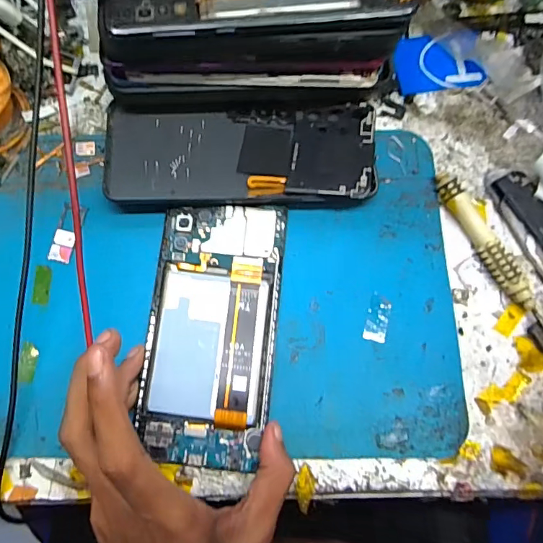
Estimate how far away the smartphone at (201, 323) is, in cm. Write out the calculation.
Edge pixels: (225, 206), (194, 466)
True size across the view ~ 14.9 cm
Size in pixels = sqrt((225 - 194)**2 + (466 - 206)**2) = 262 px
Focal length ~ 440 px
Distance = focal length * true size / size in pixels = 440 * 14.9 / 262 = 25.0 cm
